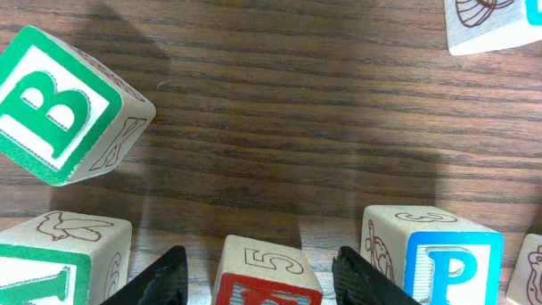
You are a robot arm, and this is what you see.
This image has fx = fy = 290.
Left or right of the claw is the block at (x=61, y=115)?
left
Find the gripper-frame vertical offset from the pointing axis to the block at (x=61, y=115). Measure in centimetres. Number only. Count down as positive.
-5.1
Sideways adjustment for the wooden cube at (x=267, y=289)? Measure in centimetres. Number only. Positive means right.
0.4
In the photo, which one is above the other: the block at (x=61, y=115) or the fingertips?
the block at (x=61, y=115)
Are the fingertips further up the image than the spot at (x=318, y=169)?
no
